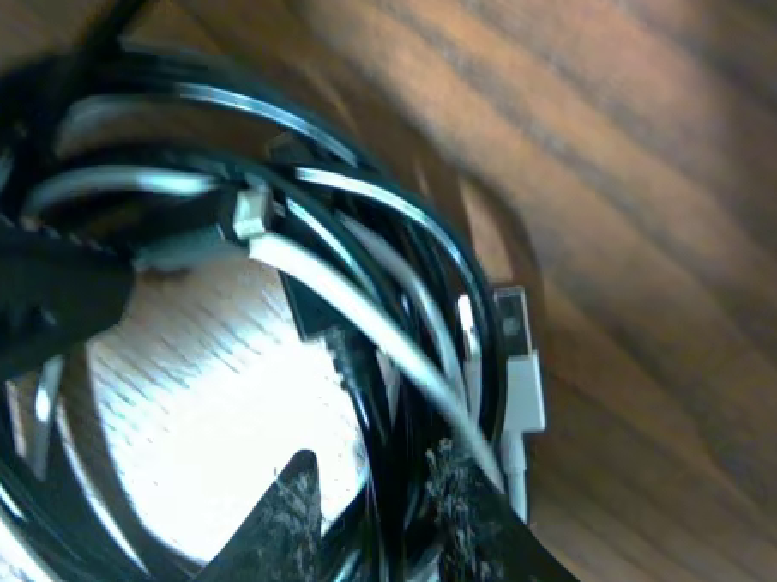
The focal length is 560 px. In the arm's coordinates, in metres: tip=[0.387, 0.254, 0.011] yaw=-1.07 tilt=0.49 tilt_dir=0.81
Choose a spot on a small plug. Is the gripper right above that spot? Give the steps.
Small plug: at (513, 371)
Going straight down, the gripper lands at: (372, 498)
Offset right in the picture: about 0.025 m
Offset up in the picture: about 0.023 m
Picture right, in the arm's axes = (cos(yaw), sin(yaw)) = (cos(-1.07), sin(-1.07)) = (0.480, -0.877)
Picture up, in the arm's axes = (-sin(yaw), cos(yaw)) = (0.877, 0.480)
Move = offset right * picture right + offset up * picture up = 0.025 * (0.480, -0.877) + 0.023 * (0.877, 0.480) = (0.032, -0.011) m
Goal = tip + move = (0.387, 0.254) + (0.032, -0.011) = (0.419, 0.243) m
Distance to move = sqrt(0.032^2 + (-0.011)^2) = 0.034 m
Lined up (within 0.02 m)? 0.034 >= 0.02, so no
